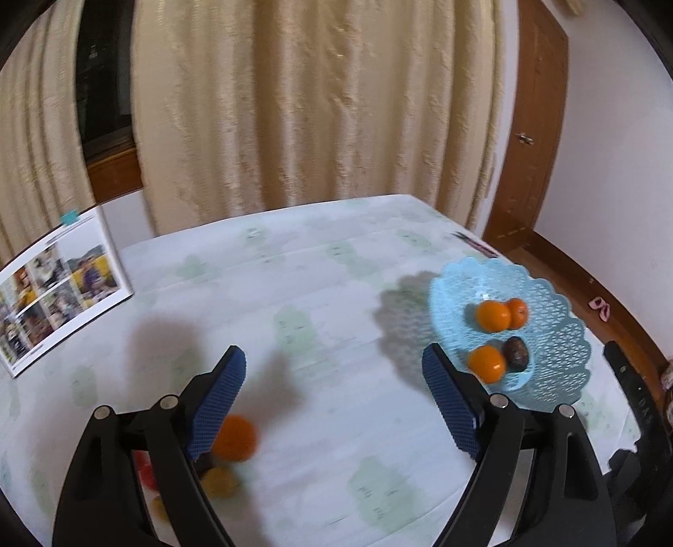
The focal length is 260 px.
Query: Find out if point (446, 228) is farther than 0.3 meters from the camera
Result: yes
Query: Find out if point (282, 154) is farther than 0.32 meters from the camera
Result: yes
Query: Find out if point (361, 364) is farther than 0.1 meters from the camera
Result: yes
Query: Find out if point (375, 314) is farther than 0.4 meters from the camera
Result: no
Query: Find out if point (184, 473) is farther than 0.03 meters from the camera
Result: yes
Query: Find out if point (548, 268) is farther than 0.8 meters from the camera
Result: yes
